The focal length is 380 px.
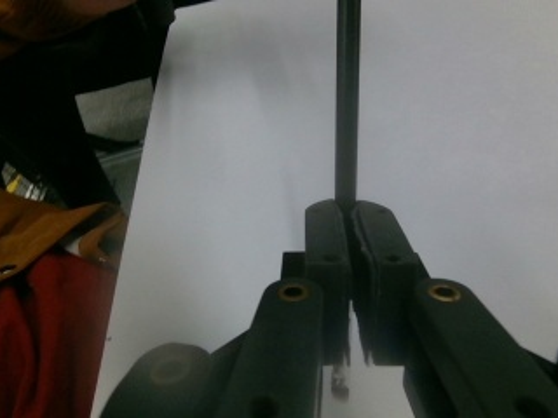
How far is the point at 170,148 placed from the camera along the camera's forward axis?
30.1 cm

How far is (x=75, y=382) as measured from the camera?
25.5 cm

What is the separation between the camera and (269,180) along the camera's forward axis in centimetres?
25.6

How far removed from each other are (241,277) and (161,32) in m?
0.338

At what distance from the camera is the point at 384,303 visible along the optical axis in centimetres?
7.3

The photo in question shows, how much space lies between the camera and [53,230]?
1.072 ft

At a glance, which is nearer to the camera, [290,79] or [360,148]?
[360,148]

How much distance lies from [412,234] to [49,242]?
28.1cm

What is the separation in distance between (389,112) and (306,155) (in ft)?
0.229

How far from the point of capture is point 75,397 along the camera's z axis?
0.821 feet

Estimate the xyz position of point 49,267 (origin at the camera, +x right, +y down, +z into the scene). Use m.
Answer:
(-0.177, 0.045, 0.309)

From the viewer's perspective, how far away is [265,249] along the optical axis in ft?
0.731

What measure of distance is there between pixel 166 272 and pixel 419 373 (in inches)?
7.32

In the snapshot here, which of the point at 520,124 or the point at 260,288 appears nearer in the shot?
the point at 260,288

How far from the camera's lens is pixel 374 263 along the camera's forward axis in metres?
0.075

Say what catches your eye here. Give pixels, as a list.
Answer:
- stick (346,105)

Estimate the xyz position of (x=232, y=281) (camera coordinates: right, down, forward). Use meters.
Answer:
(-0.025, 0.041, 0.215)
